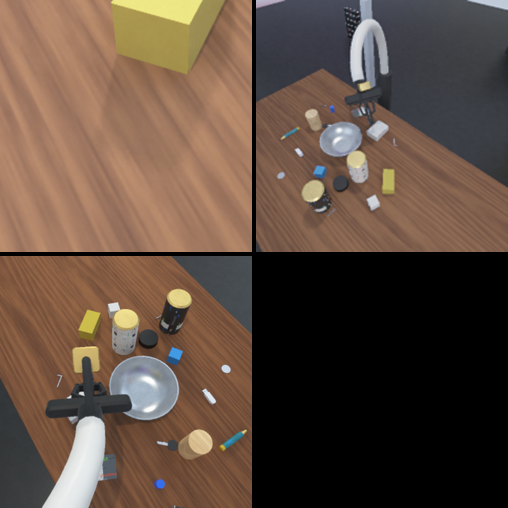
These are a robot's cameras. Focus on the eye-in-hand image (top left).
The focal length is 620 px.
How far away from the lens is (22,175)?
28.8cm

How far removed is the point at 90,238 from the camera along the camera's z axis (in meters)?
0.267

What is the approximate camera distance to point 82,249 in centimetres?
26.4

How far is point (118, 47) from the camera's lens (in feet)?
1.059

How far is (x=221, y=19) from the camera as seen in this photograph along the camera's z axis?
33.7 cm

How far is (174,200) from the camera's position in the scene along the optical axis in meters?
0.275

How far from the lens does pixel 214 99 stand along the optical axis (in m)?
0.306
